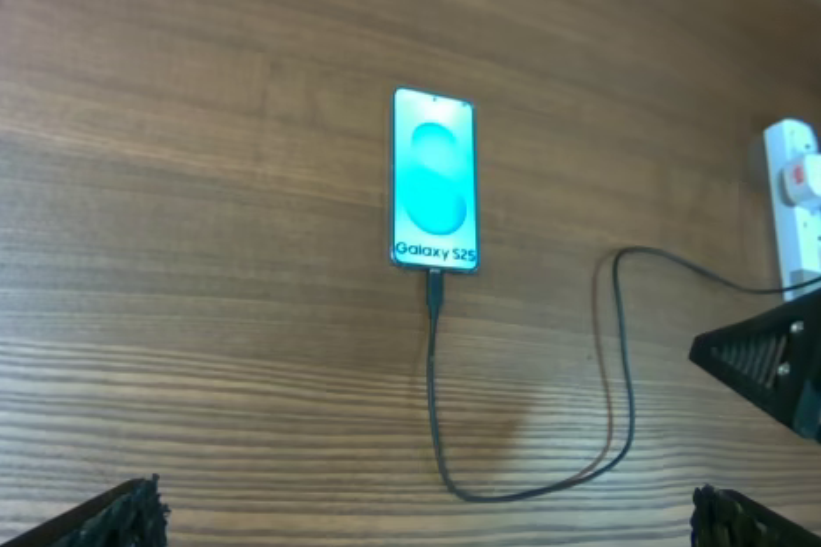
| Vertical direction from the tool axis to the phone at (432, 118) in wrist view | Up |
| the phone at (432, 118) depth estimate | 45 cm |
